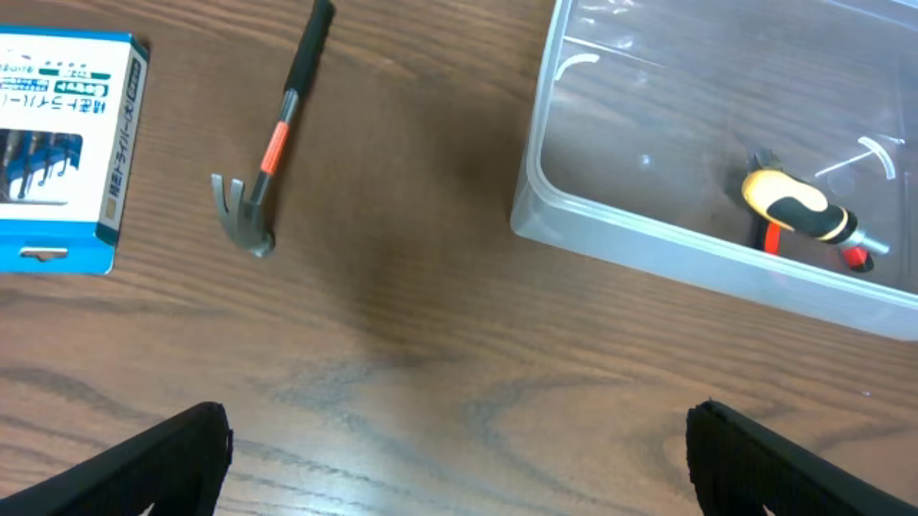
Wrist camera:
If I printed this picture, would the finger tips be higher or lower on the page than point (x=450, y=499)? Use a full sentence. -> In the picture, the finger tips appear higher than point (x=450, y=499).
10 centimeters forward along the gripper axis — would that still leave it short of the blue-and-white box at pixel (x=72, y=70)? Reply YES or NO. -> YES.
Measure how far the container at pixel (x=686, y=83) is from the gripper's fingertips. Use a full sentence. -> The container at pixel (x=686, y=83) sits 35.2 centimeters from the gripper's fingertips.
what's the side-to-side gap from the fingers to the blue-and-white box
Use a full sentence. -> The side offset from the fingertips to the blue-and-white box works out to 23.4 centimeters left.
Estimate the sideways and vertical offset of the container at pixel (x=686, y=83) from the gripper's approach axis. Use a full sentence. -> To center the container at pixel (x=686, y=83) on the tool axis, the gripper moves 17.2 centimeters right and 3.6 centimeters up.
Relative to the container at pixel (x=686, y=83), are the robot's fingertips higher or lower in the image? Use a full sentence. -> The robot's fingertips are lower in the image.
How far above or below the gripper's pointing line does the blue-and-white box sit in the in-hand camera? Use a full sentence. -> To line the gripper up with the blue-and-white box in its own frame, it must move 5.1 centimeters up.
